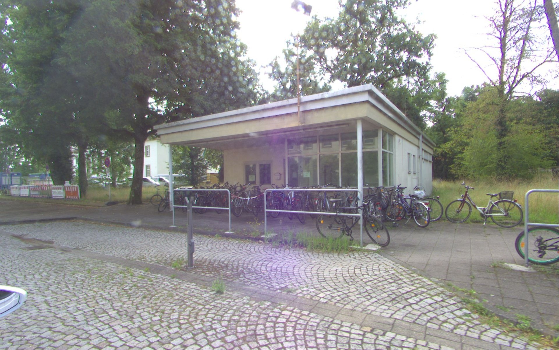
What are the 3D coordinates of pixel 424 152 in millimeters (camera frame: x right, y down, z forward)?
(9248, -1747, 18326)

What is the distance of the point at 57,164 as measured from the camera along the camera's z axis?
101 feet

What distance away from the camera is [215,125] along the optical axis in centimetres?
1127

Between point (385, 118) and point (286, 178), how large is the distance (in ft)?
14.5

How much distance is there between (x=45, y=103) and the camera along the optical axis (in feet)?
47.7

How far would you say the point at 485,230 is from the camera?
7.15 m

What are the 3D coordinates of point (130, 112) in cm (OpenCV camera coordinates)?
(-763, -331, 1459)

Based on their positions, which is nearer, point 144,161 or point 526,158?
point 144,161

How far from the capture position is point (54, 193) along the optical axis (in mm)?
24625

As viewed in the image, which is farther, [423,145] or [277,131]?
[423,145]

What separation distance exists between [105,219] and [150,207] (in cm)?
383

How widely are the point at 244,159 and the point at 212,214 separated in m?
4.74

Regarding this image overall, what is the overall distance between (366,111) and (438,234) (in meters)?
3.57

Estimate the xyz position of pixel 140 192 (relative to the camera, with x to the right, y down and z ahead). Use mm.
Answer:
(-8294, 684, 16968)

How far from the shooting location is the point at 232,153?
16.2 m

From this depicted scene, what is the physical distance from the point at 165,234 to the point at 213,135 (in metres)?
4.43

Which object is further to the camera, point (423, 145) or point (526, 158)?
point (526, 158)

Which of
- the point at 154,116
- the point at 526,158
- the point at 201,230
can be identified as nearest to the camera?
the point at 201,230

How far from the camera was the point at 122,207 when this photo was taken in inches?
604

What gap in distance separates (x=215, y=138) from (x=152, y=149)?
5057 centimetres

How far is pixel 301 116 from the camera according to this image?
9.01 meters

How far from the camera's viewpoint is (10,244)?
7.90 meters

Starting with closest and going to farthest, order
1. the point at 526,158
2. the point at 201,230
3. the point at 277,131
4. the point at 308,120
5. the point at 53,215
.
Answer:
the point at 201,230 → the point at 308,120 → the point at 277,131 → the point at 53,215 → the point at 526,158
